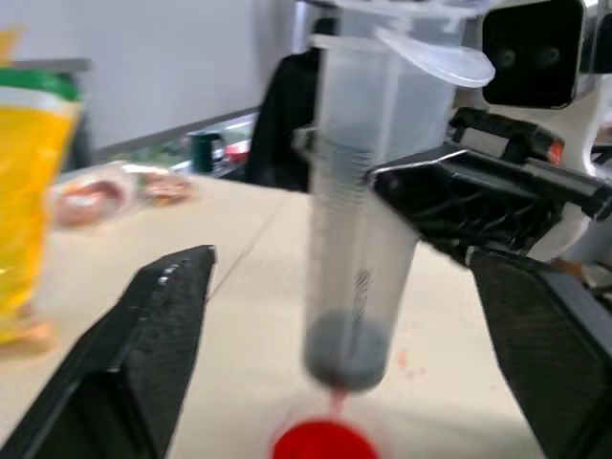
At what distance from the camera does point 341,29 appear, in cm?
Roughly 10.8 cm.

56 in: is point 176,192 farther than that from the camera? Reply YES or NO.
NO

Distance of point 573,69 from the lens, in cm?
13.8 cm from the camera.

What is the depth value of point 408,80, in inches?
It's 4.1 in away.

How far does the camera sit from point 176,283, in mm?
About 78 mm from the camera.

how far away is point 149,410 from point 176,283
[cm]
~2.4 cm

